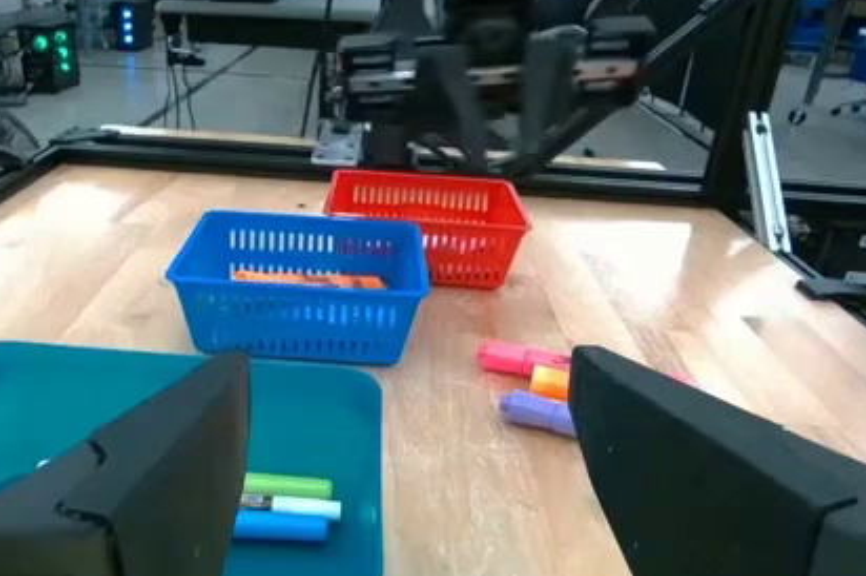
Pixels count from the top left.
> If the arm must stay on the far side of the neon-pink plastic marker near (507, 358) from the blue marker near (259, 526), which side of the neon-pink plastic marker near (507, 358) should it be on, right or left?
right
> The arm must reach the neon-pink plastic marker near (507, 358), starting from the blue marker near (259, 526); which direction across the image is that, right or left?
right
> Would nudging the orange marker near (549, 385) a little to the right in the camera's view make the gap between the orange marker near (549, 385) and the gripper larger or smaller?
larger
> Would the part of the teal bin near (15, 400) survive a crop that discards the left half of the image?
no
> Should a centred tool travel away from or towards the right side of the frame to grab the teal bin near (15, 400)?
away from
